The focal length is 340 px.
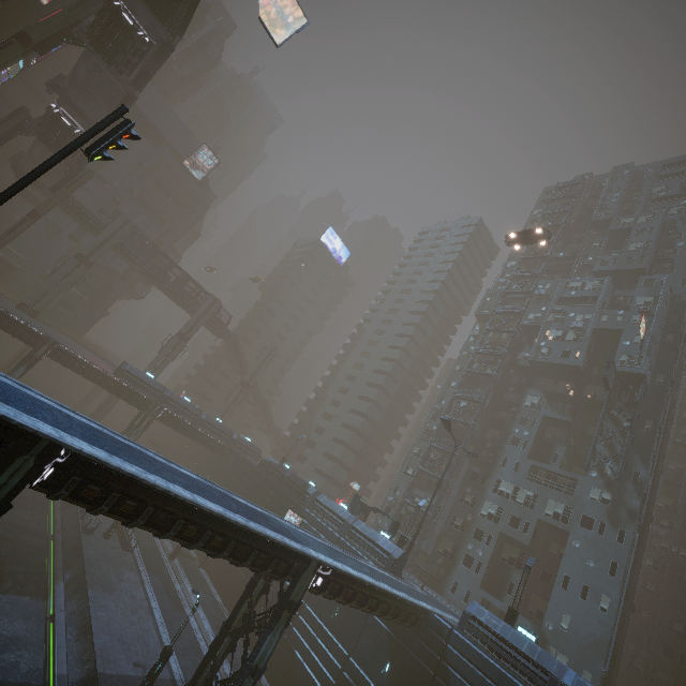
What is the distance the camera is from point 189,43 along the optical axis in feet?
248

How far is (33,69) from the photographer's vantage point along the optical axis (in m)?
60.2

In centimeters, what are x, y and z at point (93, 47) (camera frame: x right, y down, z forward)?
(-2177, -2580, 2997)

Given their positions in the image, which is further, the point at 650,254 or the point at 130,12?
the point at 650,254

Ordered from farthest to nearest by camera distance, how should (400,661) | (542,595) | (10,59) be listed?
1. (542,595)
2. (10,59)
3. (400,661)

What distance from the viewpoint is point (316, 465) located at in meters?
59.5

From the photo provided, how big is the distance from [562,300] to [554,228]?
64.4ft

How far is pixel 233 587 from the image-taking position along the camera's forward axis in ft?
118

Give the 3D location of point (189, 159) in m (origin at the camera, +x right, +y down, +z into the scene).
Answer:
(-30.80, -36.81, 68.69)

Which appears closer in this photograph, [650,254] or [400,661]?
[400,661]

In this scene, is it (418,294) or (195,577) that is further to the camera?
(418,294)

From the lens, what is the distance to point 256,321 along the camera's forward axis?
260 ft

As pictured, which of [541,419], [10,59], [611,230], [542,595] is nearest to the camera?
[10,59]

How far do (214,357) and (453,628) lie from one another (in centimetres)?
6684

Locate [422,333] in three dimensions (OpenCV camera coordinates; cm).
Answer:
(1646, -188, 7069)

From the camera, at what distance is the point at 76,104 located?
3575 cm

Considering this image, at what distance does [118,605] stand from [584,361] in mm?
52757

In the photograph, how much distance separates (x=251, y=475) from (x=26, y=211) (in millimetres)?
55234

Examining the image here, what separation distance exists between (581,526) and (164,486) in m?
39.7

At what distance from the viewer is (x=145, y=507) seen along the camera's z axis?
1223cm

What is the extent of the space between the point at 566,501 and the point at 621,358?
678 inches

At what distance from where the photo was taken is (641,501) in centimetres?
3309

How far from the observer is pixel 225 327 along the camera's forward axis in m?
61.9
